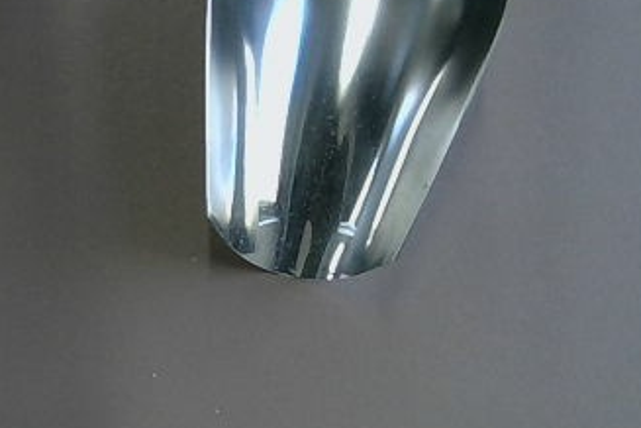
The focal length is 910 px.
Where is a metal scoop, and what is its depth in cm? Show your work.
Position in the image: (359, 61)
Edge pixels: (206, 78), (479, 78)
Size in the image = 479 − 206 = 273 px
True size ≈ 9.3 cm
Distance from the camera = focal length × true size / size in the image = 910 × 9.3 / 273 = 31.0 cm
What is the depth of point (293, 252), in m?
0.33
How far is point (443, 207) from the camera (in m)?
0.34
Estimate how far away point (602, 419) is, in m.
0.34
